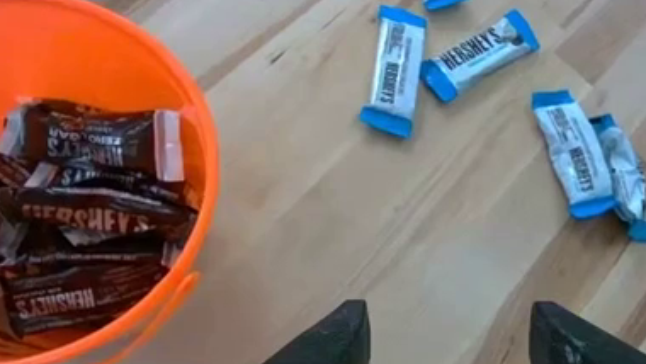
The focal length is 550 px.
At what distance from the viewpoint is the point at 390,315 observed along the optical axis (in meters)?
0.32

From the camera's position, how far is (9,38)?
0.832ft

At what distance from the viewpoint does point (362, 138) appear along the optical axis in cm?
35.7

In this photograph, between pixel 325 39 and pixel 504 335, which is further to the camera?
pixel 325 39

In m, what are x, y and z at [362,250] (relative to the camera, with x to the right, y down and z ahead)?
(0.025, 0.042, 0.331)

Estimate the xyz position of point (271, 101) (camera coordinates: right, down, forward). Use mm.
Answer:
(-31, -50, 361)

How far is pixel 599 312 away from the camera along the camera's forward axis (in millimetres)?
328

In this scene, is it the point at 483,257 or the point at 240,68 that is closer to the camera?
the point at 483,257

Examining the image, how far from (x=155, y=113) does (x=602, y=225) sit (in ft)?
0.93

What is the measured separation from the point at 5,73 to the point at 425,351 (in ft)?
0.82

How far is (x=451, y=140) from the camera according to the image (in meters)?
0.36

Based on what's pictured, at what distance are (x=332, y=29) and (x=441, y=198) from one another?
136 mm

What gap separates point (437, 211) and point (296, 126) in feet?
0.34

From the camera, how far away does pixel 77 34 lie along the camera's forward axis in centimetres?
25.0

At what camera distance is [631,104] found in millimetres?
386

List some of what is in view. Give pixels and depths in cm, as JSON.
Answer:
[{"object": "orange cup", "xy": [181, 111], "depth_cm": 25.3}]

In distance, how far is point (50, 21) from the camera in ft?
0.81

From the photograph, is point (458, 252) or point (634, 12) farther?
point (634, 12)
